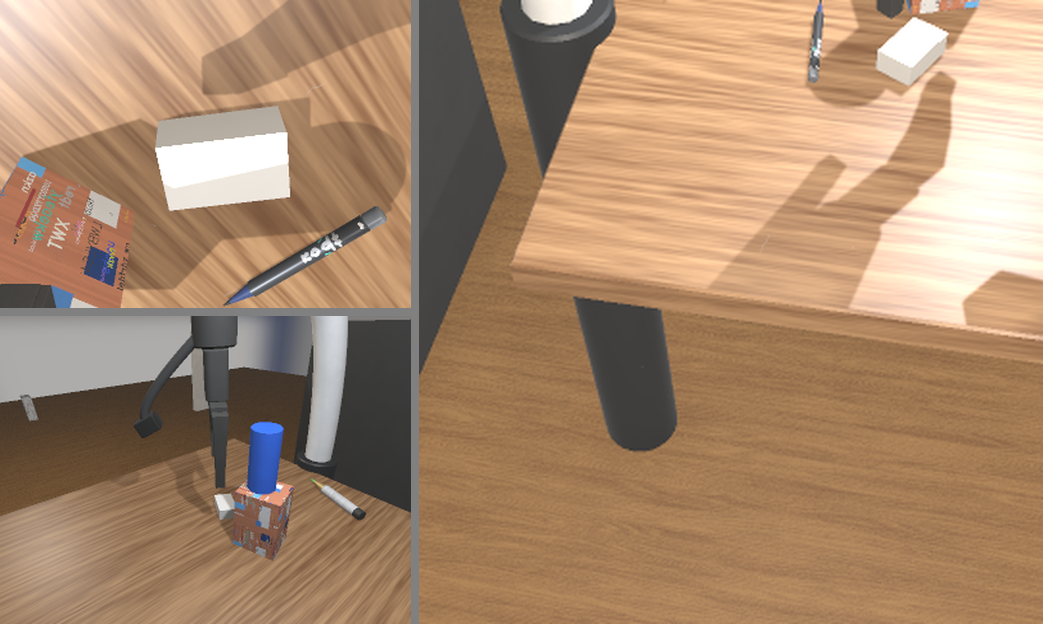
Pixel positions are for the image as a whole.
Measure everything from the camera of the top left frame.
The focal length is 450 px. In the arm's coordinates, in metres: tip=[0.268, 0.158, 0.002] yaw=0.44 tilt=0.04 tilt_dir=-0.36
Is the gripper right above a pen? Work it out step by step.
Pen: at (311, 253)
Going straight down, the gripper lands at: (223, 142)
Offset right in the image ≈ 0.042 m
Offset up in the image ≈ -0.071 m
Image right, in the arm's axes = (cos(yaw), sin(yaw)) = (cos(0.44), sin(0.44)) = (0.905, 0.426)
Image up, in the arm's axes = (-sin(yaw), cos(yaw)) = (-0.426, 0.905)
Move = offset right · image right + offset up · image up = 0.042 · (0.905, 0.426) + (-0.071) · (-0.426, 0.905) = (0.068, -0.046) m
New position = tip + move = (0.268, 0.158) + (0.068, -0.046) = (0.336, 0.112) m
Distance to move = √(0.068² + (-0.046)²) = 0.082 m
Lined up (within 0.02 m)? 0.082 ≥ 0.02, so no
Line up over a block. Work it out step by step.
Block: at (223, 158)
Going straight down, the gripper lands at: (223, 142)
Offset right in the image ≈ 0.000 m
Offset up in the image ≈ -0.008 m
Image right, in the arm's axes = (cos(yaw), sin(yaw)) = (cos(0.44), sin(0.44)) = (0.905, 0.426)
Image up, in the arm's axes = (-sin(yaw), cos(yaw)) = (-0.426, 0.905)
Move = offset right · image right + offset up · image up = 0.000 · (0.905, 0.426) + (-0.008) · (-0.426, 0.905) = (0.003, -0.007) m
New position = tip + move = (0.268, 0.158) + (0.003, -0.007) = (0.271, 0.151) m
Distance to move = √(0.003² + (-0.007)²) = 0.008 m
Lined up before the move (within 0.02 m)? 0.008 < 0.02, so yes
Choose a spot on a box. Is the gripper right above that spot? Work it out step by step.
Box: at (43, 250)
Going straight down, the gripper lands at: (223, 142)
Offset right in the image ≈ -0.064 m
Offset up in the image ≈ -0.031 m
Image right, in the arm's axes = (cos(yaw), sin(yaw)) = (cos(0.44), sin(0.44)) = (0.905, 0.426)
Image up, in the arm's axes = (-sin(yaw), cos(yaw)) = (-0.426, 0.905)
Move = offset right · image right + offset up · image up = -0.064 · (0.905, 0.426) + (-0.031) · (-0.426, 0.905) = (-0.045, -0.055) m
New position = tip + move = (0.268, 0.158) + (-0.045, -0.055) = (0.223, 0.103) m
Distance to move = √((-0.045)² + (-0.055)²) = 0.071 m
Lined up (within 0.02 m)? 0.071 ≥ 0.02, so no
